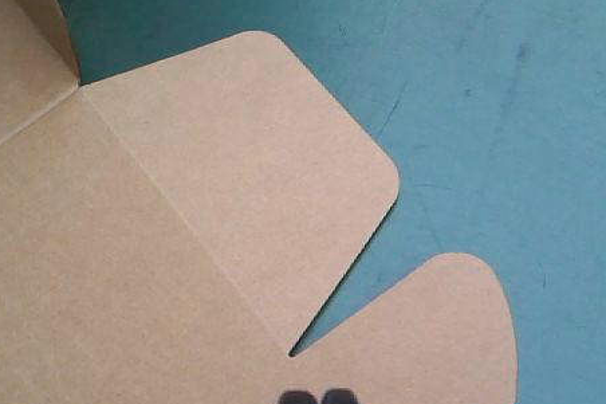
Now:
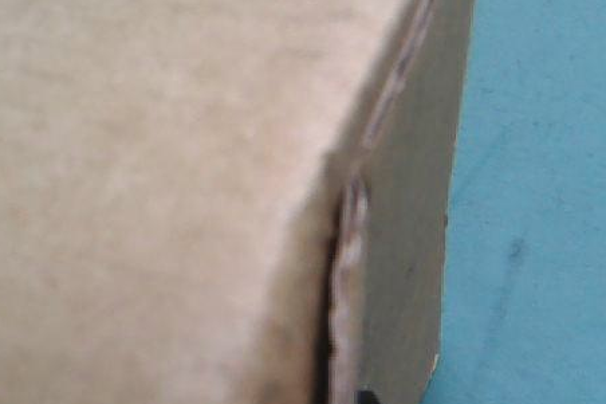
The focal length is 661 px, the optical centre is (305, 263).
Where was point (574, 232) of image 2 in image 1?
[564, 38]
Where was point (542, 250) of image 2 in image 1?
[541, 50]
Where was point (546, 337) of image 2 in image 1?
[543, 110]
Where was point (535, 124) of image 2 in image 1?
out of view
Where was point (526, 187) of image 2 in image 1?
[529, 5]
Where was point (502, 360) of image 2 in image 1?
[512, 126]
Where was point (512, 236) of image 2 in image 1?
[519, 41]
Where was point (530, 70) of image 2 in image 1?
out of view
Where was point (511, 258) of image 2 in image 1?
[518, 56]
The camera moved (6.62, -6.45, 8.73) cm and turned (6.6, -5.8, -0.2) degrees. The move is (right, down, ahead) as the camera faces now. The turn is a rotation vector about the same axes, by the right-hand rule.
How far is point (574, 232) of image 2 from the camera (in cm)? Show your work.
Match in image 1: (564, 38)
Lens distortion: small
Without the rotation = (564, 38) rotated by (-6.6, 5.8, 0.2) degrees = (635, 113)
Shift in y = 113 - 232 = -119 px
Pixels from centre = 113 - 263 = -150 px
Depth = (focal length * move down - pixels from centre * move ahead) / shift = (661 * (-6.45) - (-150) * 8.73) / (-119) = (-4263.45 - (-1309.5)) / (-119) = -2953.95 / (-119) = 24.8 cm
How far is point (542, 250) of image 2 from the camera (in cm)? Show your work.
Match in image 1: (541, 50)
Lens distortion: small
Without the rotation = (541, 50) rotated by (-6.6, 5.8, 0.2) degrees = (612, 125)
Shift in y = 125 - 250 = -125 px
Pixels from centre = 125 - 263 = -138 px
Depth = (focal length * move down - pixels from centre * move ahead) / shift = (661 * (-6.45) - (-138) * 8.73) / (-125) = (-4263.45 - (-1204.74)) / (-125) = -3058.71 / (-125) = 24.5 cm
